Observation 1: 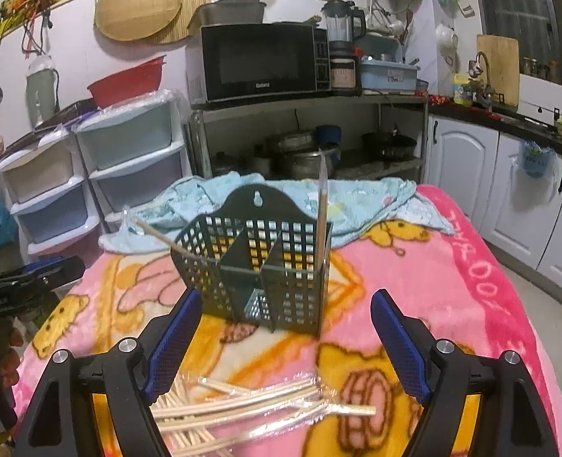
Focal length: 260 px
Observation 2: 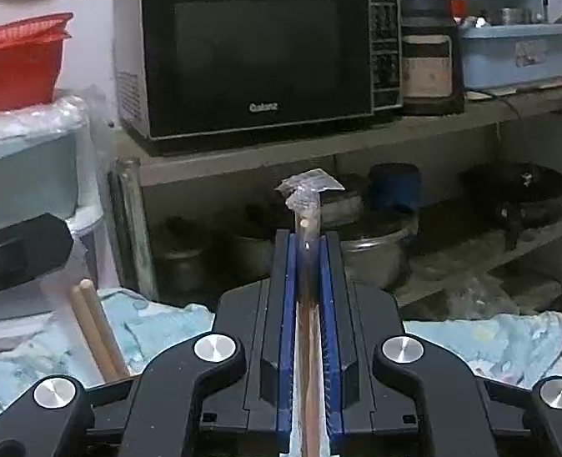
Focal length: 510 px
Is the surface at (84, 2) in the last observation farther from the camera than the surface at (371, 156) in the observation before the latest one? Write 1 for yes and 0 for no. 0
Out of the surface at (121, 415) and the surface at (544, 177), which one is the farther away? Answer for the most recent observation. the surface at (544, 177)
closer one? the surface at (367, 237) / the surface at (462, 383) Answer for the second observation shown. the surface at (462, 383)
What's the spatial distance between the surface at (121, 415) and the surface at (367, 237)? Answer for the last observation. ~911 millimetres
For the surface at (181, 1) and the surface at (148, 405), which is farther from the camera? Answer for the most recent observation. the surface at (181, 1)
